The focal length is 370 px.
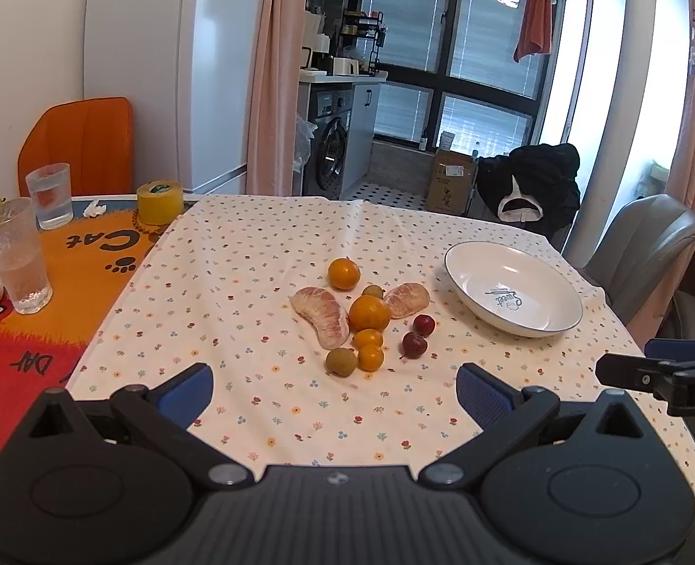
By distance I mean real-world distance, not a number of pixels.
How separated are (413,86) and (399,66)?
195mm

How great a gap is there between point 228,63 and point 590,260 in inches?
59.16

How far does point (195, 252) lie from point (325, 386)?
251 mm

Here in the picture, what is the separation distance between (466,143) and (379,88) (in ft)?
2.668

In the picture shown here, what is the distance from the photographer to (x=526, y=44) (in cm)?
168.0

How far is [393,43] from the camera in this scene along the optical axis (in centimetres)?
249.3

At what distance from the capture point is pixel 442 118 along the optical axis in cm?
268.6

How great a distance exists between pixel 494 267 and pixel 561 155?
1.061 m

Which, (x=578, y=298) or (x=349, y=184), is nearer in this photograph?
(x=578, y=298)

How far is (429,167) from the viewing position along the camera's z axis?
2.757 meters

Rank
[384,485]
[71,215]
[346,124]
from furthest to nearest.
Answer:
[346,124] → [71,215] → [384,485]

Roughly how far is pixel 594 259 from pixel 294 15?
58.15 inches

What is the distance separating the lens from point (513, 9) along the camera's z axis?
200.1 centimetres

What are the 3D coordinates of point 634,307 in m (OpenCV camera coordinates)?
(0.917, 0.081, 0.911)

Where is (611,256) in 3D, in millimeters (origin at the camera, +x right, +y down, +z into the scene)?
(1016, -97, 1147)

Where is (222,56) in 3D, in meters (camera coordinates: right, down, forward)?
(-0.375, -0.686, 0.921)

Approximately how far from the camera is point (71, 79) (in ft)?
2.823

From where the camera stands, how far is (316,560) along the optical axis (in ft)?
0.133

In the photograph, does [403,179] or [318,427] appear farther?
[403,179]

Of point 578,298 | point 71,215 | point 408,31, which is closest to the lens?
point 578,298

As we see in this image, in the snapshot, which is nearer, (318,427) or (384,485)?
(384,485)

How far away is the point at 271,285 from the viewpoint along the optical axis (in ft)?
1.432

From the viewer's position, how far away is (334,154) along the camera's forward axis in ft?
6.855
